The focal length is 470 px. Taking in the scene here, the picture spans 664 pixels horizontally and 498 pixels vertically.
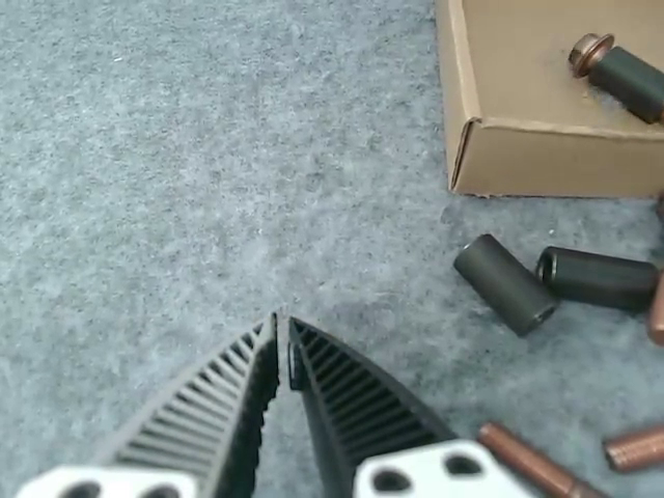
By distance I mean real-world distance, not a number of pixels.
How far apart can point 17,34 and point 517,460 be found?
30.6 centimetres

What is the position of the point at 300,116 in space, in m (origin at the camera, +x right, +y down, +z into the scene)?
(-0.014, -0.059, 0.203)

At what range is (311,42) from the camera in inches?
9.04

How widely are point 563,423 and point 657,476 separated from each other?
28mm

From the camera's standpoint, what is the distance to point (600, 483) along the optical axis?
135mm

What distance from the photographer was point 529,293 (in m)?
0.147

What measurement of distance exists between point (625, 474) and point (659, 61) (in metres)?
0.183

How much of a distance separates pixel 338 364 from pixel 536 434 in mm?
75

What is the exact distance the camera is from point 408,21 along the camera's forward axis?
23.7 centimetres

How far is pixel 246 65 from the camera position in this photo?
0.226 meters

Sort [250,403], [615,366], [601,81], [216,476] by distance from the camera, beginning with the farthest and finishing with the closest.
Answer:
[601,81]
[615,366]
[250,403]
[216,476]

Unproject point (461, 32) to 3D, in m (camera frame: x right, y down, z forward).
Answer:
(0.050, -0.085, 0.182)

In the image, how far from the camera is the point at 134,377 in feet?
0.525

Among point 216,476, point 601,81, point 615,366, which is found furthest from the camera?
point 601,81

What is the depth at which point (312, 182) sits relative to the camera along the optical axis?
0.187m

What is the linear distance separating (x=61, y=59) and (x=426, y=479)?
0.855ft

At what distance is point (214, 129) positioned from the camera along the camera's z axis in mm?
203

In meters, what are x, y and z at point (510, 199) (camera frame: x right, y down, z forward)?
(0.070, -0.020, 0.182)

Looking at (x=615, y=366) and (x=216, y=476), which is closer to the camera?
(x=216, y=476)

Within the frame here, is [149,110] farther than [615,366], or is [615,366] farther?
[149,110]

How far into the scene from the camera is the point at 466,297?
162mm

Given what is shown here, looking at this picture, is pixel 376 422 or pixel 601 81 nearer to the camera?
pixel 376 422

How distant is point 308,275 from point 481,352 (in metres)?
0.066
